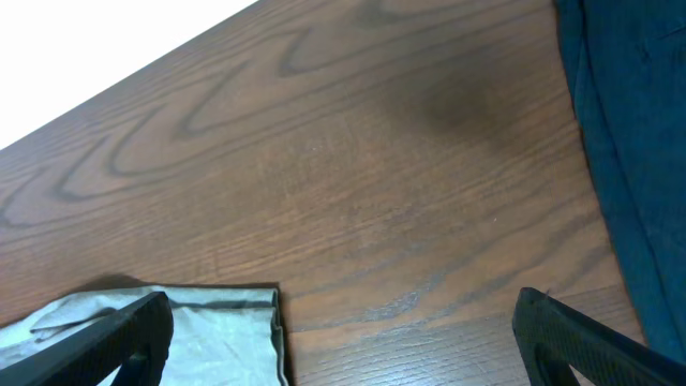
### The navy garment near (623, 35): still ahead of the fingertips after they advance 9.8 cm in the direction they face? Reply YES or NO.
YES

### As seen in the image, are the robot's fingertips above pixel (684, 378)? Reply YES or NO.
YES

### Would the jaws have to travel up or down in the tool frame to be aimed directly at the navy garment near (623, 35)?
up

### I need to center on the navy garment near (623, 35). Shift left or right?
right

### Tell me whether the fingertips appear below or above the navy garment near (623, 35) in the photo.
below

